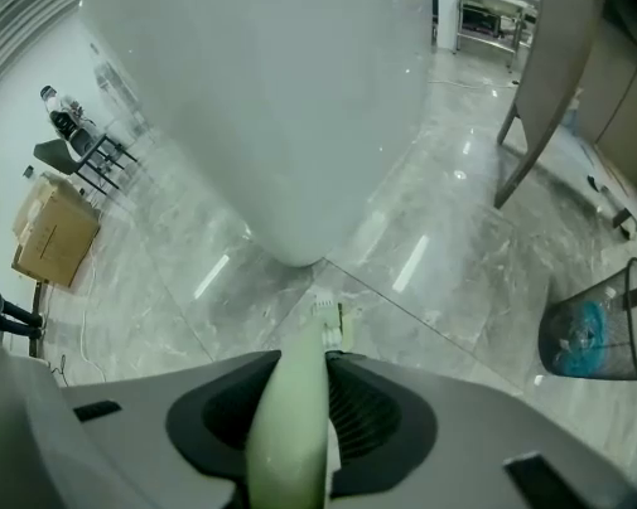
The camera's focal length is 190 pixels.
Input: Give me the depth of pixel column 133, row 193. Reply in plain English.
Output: The depth is 95.9 cm.
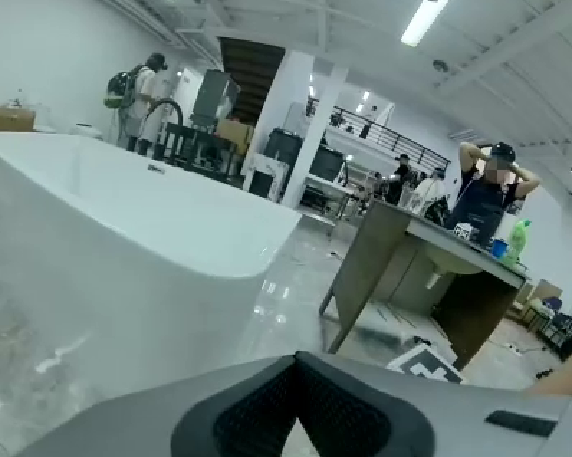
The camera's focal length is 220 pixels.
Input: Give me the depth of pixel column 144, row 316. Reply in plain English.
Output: The depth is 30.9 cm.
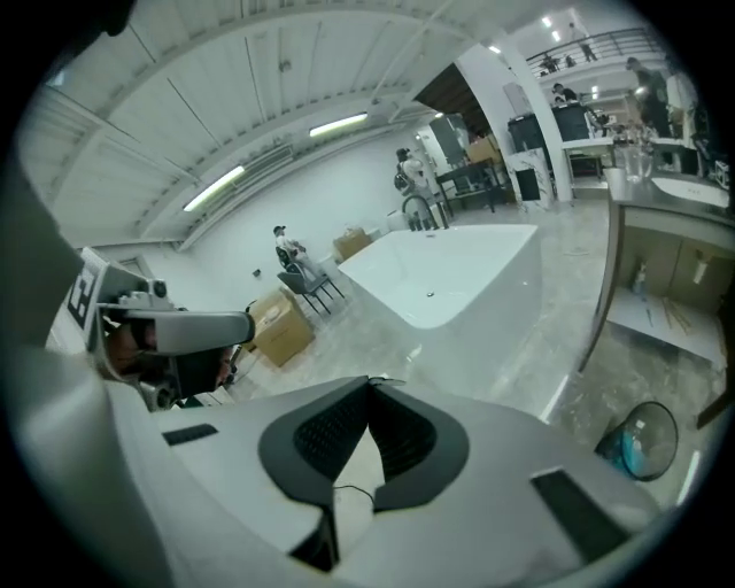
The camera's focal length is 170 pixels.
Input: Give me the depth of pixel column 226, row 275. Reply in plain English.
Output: The depth is 339.7 cm.
